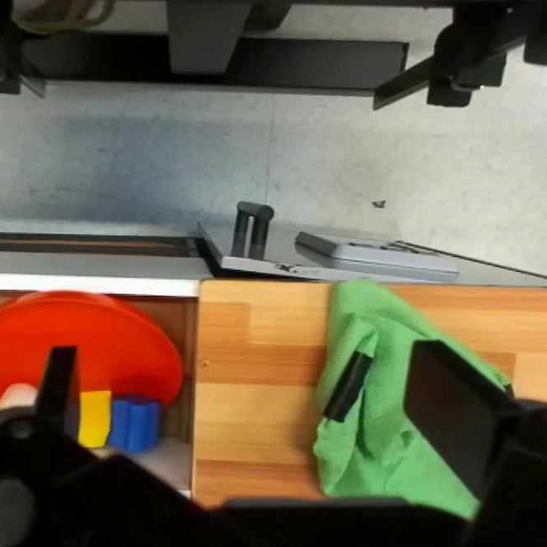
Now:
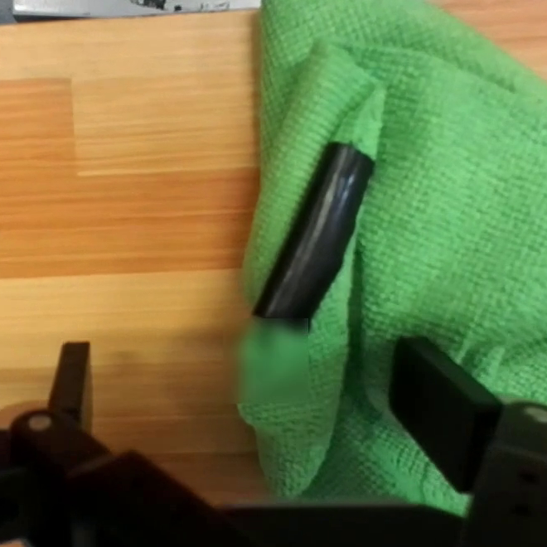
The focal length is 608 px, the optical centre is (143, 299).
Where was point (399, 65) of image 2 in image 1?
[385, 323]
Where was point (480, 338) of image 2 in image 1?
[409, 429]
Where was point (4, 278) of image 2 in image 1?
[210, 382]
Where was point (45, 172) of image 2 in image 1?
[234, 340]
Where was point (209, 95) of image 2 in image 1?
[307, 315]
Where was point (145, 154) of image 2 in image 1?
[277, 336]
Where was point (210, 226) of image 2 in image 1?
[302, 368]
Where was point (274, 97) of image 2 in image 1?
[335, 323]
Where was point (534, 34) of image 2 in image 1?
[443, 305]
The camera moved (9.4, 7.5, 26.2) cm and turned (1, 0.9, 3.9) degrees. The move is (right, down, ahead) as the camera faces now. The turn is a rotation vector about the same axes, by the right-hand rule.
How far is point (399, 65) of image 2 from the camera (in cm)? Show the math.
In image 1: (385, 323)
Lens distortion: small
Corrected for the turn = (385, 323) rotated by (-1, -0.9, -3.9) degrees = (376, 317)
Disparity in y = 317 - 65 = 252 px
Pixels from centre = 317 - 299 = 18 px
Depth = (focal length * move down - pixels from centre * move ahead) / disparity = (608 * 7.5 - 18 * 26.2) / 252 = (4560 - 471.6) / 252 = 4088.4 / 252 = 16.2 cm
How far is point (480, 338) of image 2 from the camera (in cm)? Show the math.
In image 1: (409, 429)
Lens distortion: small
Corrected for the turn = (409, 429) rotated by (-1, -0.9, -3.9) degrees = (407, 421)
Disparity in y = 421 - 338 = 83 px
Pixels from centre = 421 - 299 = 122 px
Depth = (focal length * move down - pixels from centre * move ahead) / disparity = (608 * 7.5 - 122 * 26.2) / 83 = (4560 - 3196.4) / 83 = 1363.6 / 83 = 16.4 cm
